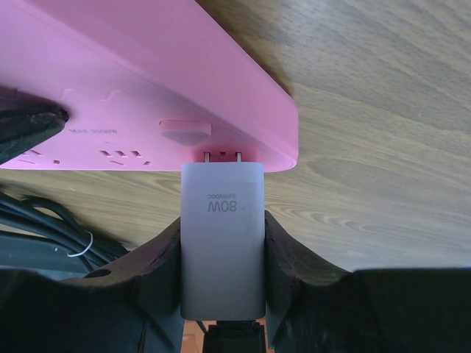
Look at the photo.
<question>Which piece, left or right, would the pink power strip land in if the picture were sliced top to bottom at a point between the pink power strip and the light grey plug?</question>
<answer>left</answer>
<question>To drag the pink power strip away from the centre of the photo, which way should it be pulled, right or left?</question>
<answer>left</answer>
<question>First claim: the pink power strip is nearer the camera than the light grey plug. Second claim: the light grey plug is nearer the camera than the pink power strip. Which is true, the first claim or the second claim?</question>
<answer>the first claim</answer>
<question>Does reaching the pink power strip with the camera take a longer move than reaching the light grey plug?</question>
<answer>no</answer>
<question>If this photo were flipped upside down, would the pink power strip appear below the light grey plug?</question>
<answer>yes</answer>
